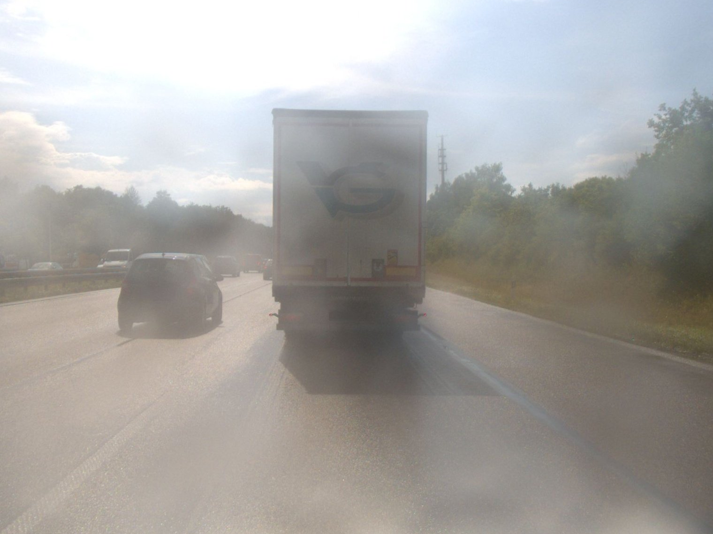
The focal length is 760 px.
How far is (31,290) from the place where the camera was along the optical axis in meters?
29.9

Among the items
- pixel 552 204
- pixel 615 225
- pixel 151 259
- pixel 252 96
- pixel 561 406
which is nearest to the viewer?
pixel 561 406

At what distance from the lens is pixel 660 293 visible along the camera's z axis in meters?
28.3

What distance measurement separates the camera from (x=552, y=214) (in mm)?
50758

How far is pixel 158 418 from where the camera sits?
7320 mm

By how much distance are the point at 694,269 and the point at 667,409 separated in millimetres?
21617

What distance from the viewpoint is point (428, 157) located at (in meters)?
12.3

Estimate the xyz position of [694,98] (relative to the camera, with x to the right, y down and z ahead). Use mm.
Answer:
(14852, -7070, 33392)

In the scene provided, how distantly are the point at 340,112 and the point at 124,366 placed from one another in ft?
17.1

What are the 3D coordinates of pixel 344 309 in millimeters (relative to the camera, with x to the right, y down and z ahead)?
(-239, 806, 15179)

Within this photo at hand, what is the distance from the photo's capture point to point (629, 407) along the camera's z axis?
8.01 meters

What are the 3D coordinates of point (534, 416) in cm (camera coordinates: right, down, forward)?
(174, 140, 744)

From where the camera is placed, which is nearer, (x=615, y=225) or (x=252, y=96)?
(x=252, y=96)

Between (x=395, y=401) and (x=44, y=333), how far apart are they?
9353 millimetres

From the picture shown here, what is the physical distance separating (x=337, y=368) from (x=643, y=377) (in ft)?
13.5

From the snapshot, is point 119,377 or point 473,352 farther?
point 473,352

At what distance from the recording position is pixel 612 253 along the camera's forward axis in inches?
1396

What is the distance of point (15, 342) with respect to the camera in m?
12.8

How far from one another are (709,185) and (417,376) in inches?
752

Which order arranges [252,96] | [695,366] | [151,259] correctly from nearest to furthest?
[695,366] < [252,96] < [151,259]

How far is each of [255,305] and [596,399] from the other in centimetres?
572

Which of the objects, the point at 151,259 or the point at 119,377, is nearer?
the point at 119,377

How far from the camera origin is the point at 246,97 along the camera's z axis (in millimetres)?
11951
